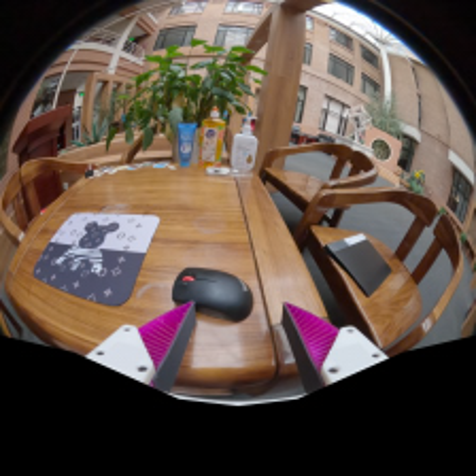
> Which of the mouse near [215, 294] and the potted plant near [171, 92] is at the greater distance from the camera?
It would be the potted plant.
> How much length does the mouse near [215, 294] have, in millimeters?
I'd say 92 millimeters.
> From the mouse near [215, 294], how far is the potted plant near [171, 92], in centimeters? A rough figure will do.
My estimate is 110 centimeters.
